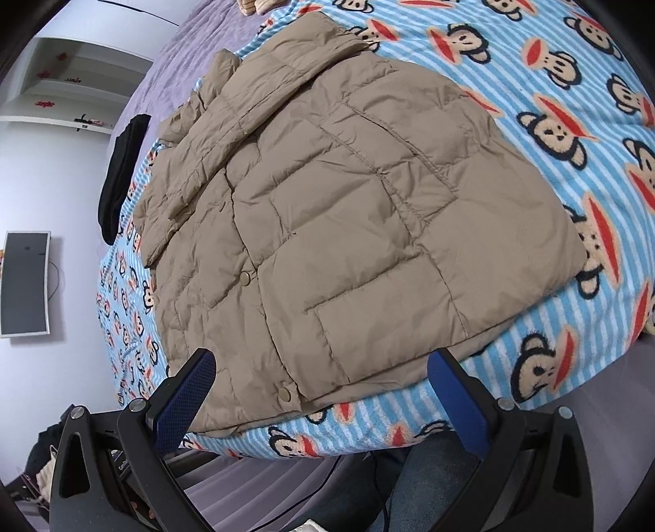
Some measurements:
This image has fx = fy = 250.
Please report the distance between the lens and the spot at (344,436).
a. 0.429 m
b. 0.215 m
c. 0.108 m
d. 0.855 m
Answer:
b
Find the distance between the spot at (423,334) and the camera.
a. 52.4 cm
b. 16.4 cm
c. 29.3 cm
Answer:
b
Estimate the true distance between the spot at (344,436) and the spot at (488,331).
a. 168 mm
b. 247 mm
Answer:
a
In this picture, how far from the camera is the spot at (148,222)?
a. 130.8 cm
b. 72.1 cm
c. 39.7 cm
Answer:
c
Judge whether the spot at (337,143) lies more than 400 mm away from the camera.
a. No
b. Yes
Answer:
a
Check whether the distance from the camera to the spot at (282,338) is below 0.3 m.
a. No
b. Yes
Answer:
b
